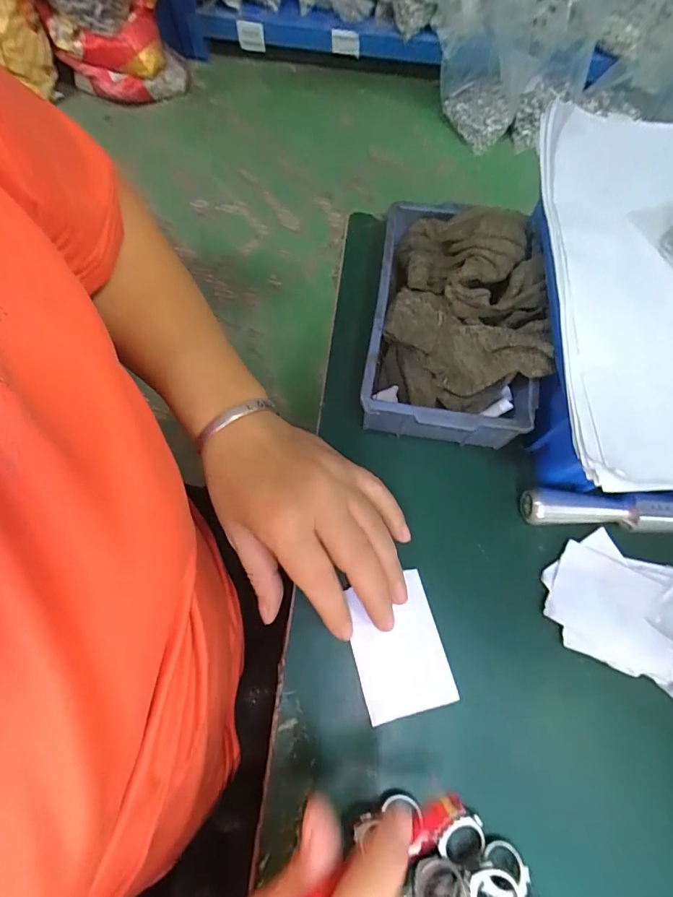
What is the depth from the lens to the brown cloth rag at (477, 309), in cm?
27.3
